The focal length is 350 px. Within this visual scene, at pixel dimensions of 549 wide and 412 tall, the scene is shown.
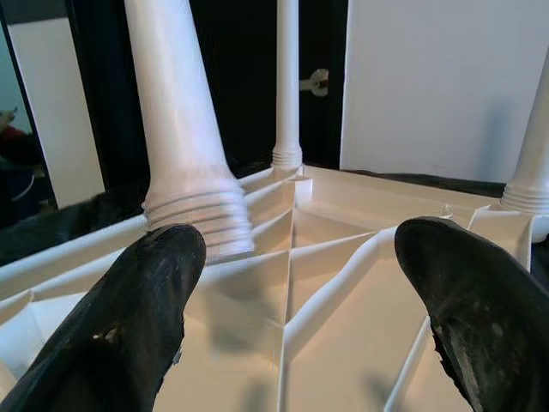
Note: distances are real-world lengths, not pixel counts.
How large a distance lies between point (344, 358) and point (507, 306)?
0.176m

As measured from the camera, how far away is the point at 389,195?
0.466 m

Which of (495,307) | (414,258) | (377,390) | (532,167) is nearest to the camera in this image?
(495,307)

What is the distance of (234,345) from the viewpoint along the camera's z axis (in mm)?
236

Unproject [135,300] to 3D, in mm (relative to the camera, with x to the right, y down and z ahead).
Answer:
(-27, 19, 65)

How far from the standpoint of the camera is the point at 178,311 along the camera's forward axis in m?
0.081

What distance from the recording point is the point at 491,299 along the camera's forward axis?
0.215ft

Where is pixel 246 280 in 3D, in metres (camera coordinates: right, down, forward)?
(-0.025, 0.069, 0.301)

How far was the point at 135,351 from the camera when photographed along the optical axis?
63 mm

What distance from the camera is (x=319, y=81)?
34.26 inches

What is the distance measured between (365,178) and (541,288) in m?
0.450

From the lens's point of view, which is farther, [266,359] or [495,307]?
[266,359]

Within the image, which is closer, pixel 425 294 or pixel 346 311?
pixel 425 294

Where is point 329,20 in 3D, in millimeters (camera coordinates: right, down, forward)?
(123, -407, 771)

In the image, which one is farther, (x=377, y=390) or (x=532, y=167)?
(x=532, y=167)

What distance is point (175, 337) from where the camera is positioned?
0.079m

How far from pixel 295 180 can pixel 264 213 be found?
0.107 meters

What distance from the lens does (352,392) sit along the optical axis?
19.2 cm

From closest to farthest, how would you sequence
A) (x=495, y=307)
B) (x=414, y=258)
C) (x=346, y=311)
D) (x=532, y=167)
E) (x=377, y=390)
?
(x=495, y=307), (x=414, y=258), (x=377, y=390), (x=346, y=311), (x=532, y=167)

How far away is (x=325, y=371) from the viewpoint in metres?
0.209

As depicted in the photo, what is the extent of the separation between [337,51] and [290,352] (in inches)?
28.33

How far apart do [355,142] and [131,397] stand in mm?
791
